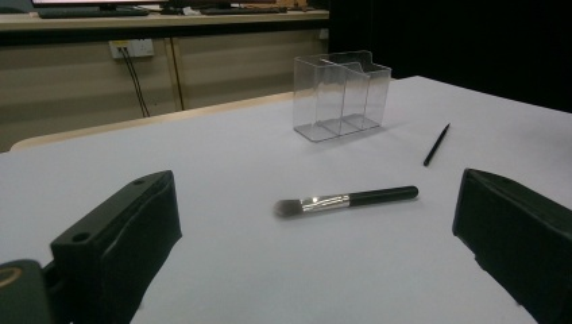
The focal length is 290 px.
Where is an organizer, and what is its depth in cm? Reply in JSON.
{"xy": [340, 83], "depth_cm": 36.5}
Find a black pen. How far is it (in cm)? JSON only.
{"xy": [437, 143], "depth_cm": 38.9}
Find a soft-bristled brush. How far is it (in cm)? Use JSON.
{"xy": [293, 207], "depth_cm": 26.4}
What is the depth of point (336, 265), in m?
0.217
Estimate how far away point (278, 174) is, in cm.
32.3
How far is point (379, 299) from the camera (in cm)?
19.4
